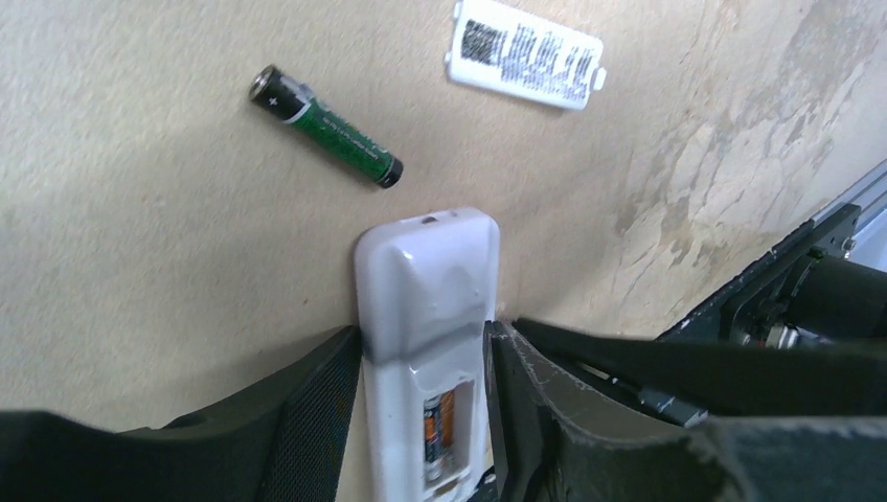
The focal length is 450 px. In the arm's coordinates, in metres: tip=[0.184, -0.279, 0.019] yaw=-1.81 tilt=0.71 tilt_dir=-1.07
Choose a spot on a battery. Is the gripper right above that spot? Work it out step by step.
Battery: pixel (281, 94)
Going straight down, the gripper lands at: (426, 328)
Offset right in the image ≈ -0.036 m
Offset up in the image ≈ 0.073 m
Image right, in the arm's axes = (cos(yaw), sin(yaw)) = (cos(-1.81), sin(-1.81)) = (-0.237, -0.972)
Image up, in the arm's axes = (-sin(yaw), cos(yaw)) = (0.972, -0.237)
Move = offset right * image right + offset up * image up = -0.036 * (-0.237, -0.972) + 0.073 * (0.972, -0.237) = (0.079, 0.018) m
New position = tip + move = (0.184, -0.279) + (0.079, 0.018) = (0.263, -0.261) m
Distance to move = sqrt(0.079^2 + 0.018^2) = 0.081 m
Lined up (within 0.02 m)? 0.081 >= 0.02, so no
